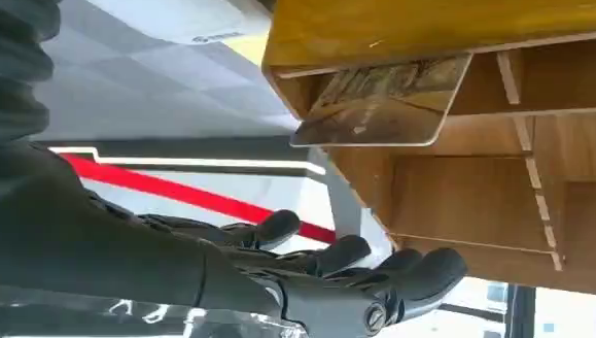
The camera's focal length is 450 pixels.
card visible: true
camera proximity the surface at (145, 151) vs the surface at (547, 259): the surface at (547, 259)
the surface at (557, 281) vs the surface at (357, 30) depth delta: 6.5 centimetres
